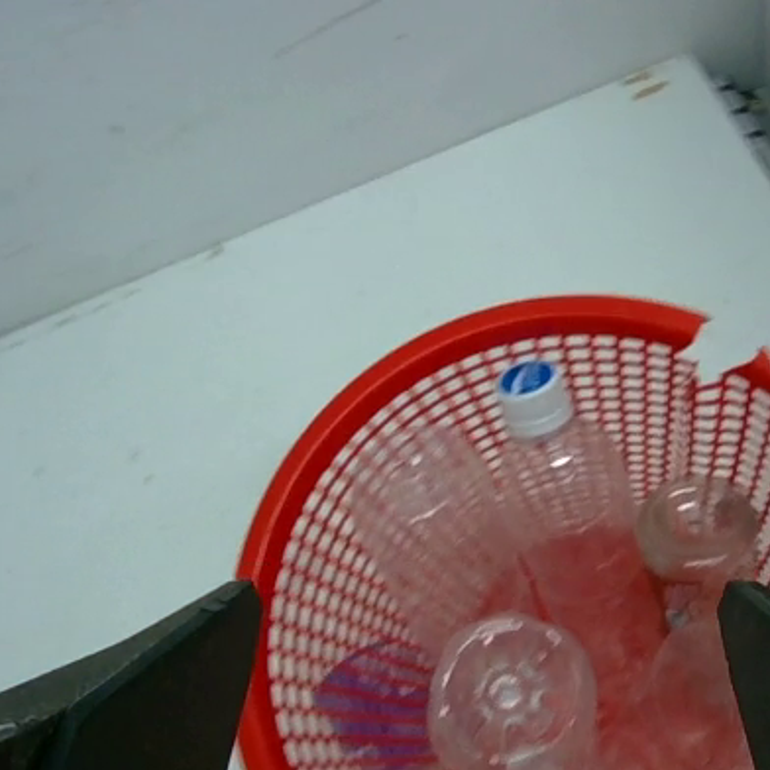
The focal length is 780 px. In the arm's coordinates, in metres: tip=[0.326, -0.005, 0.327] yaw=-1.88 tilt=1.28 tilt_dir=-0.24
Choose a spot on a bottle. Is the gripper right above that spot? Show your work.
Bottle: at (511, 715)
Going straight down, the gripper lands at: (587, 704)
Offset right in the image ≈ -0.027 m
Offset up in the image ≈ -0.002 m
Image right, in the arm's axes = (cos(yaw), sin(yaw)) = (cos(-1.88), sin(-1.88)) = (-0.304, -0.953)
Image up, in the arm's axes = (-sin(yaw), cos(yaw)) = (0.953, -0.304)
Move = offset right × image right + offset up × image up = -0.027 × (-0.304, -0.953) + (-0.002) × (0.953, -0.304) = (0.006, 0.026) m
New position = tip + move = (0.326, -0.005) + (0.006, 0.026) = (0.332, 0.021) m
Length of the move = √(0.006² + 0.026²) = 0.027 m
Lined up (within 0.02 m)? 0.027 ≥ 0.02, so no
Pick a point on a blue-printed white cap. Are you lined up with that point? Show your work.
Blue-printed white cap: at (537, 403)
Going straight down, the gripper lands at: (587, 704)
Offset right in the image ≈ -0.012 m
Offset up in the image ≈ 0.120 m
Image right, in the arm's axes = (cos(yaw), sin(yaw)) = (cos(-1.88), sin(-1.88)) = (-0.304, -0.953)
Image up, in the arm's axes = (-sin(yaw), cos(yaw)) = (0.953, -0.304)
Move = offset right × image right + offset up × image up = -0.012 × (-0.304, -0.953) + 0.120 × (0.953, -0.304) = (0.118, -0.025) m
New position = tip + move = (0.326, -0.005) + (0.118, -0.025) = (0.444, -0.030) m
Length of the move = √(0.118² + (-0.025)²) = 0.121 m
Lined up (within 0.02 m)? 0.121 ≥ 0.02, so no
